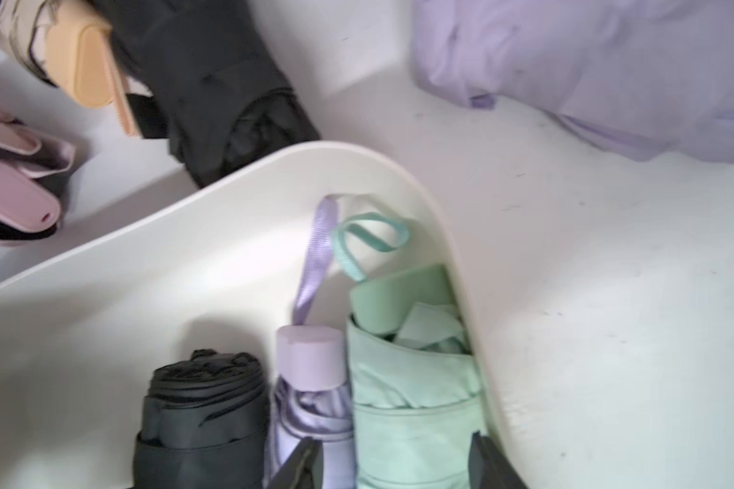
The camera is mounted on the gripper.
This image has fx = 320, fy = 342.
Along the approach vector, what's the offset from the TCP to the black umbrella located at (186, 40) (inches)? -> 5 inches.
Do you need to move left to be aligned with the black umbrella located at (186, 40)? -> Yep.
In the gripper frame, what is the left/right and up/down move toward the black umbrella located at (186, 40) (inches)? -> 4 inches to the left, 4 inches up.
